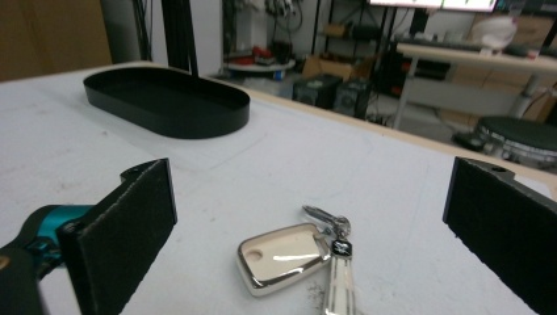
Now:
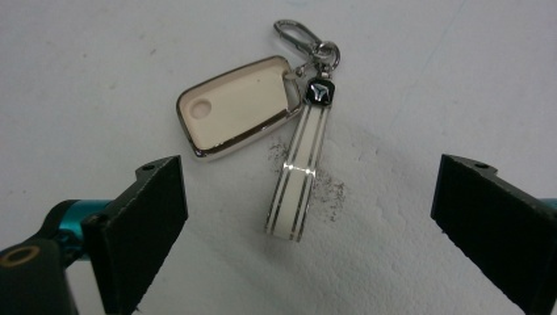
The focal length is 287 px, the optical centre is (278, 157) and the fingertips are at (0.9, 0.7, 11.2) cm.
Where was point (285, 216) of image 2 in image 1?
out of view
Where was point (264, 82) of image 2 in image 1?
[301, 239]
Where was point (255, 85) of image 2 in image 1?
[294, 242]
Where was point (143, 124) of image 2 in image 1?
[202, 267]
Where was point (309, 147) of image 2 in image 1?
[342, 285]
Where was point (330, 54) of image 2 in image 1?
[344, 224]
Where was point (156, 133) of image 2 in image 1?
[213, 274]
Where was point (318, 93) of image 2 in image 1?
[341, 248]
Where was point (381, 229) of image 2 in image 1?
out of view
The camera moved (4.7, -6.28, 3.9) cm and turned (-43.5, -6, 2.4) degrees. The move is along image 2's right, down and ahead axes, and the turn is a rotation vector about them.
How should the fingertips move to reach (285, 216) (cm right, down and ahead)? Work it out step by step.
Match in image 1: out of view, so can't triangulate
Estimated depth: about 13.6 cm
Right of the camera = (x - centre x) * depth / focal length = (285 - 278) * 13.6 / 287 = 0.3 cm
Down from the camera = (y - centre y) * depth / focal length = (216 - 157) * 13.6 / 287 = 2.8 cm
From the fingertips = (right, down, depth) - fingertips = (0.3, 2.8, 13.6) - (0.9, 0.7, 11.2) = (-0.6, 2.1, 2.4) cm
Would the fingertips close on that exact spot? no
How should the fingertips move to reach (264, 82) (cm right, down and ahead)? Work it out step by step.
Match in image 1: (301, 239)
Lens distortion: small
With the camera's turn undone = (301, 239) rotated by (43.5, 6, -2.4) degrees = (335, 5)
Disparity in y = 5 - 82 = -77 px
Pixels from centre = 5 - 157 = -152 px
Depth = (focal length * move down - pixels from centre * move ahead) / disparity = (287 * (-6.28) - (-152) * 3.9) / (-77) = (-1802.36 - (-592.8)) / (-77) = -1209.56 / (-77) = 15.7 cm
Right of the camera = (x - centre x) * depth / focal length = (264 - 278) * 15.7 / 287 = -0.8 cm
Down from the camera = (y - centre y) * depth / focal length = (82 - 157) * 15.7 / 287 = -4.1 cm
From the fingertips = (right, down, depth) - fingertips = (-0.8, -4.1, 15.7) - (0.9, 0.7, 11.2) = (-1.7, -4.8, 4.5) cm
Would the fingertips close on that exact spot? no
